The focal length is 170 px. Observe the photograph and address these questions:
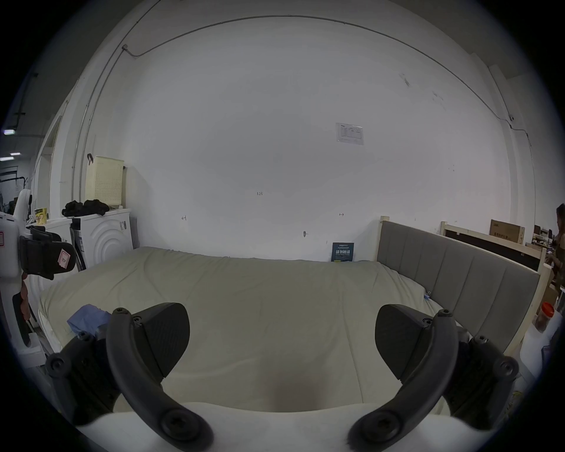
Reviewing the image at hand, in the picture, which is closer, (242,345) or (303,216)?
(242,345)

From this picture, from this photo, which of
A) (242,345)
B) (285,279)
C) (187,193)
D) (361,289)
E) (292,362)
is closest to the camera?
(292,362)

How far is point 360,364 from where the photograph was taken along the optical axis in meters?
0.328

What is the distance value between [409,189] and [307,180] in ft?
2.987

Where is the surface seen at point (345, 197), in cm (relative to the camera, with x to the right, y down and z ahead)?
(46.6, -21.9, 118.6)

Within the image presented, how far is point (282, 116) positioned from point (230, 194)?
2.375ft

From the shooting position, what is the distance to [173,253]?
1101 millimetres

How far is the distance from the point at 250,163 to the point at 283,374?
4.001ft

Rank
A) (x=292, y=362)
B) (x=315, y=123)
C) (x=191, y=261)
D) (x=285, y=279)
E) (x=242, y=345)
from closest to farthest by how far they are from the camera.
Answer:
(x=292, y=362), (x=242, y=345), (x=285, y=279), (x=191, y=261), (x=315, y=123)

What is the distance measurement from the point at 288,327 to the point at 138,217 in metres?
1.687

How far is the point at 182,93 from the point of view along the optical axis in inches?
41.51

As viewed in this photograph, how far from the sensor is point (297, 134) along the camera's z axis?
3.678 feet

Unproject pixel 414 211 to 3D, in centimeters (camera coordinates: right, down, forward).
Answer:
(116.2, -13.4, 118.0)

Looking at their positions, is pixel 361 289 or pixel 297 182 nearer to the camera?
pixel 361 289

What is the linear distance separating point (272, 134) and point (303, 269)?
0.982m

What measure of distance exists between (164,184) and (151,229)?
446 millimetres

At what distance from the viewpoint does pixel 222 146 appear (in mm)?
1146

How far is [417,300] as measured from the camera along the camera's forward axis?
0.537 m

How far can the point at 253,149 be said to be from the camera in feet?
3.765

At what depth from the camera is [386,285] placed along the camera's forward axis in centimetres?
72.7

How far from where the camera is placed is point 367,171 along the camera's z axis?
1.147m

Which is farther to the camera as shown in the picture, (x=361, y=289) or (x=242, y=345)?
(x=361, y=289)

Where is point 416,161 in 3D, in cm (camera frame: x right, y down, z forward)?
(119.8, -57.7, 110.5)
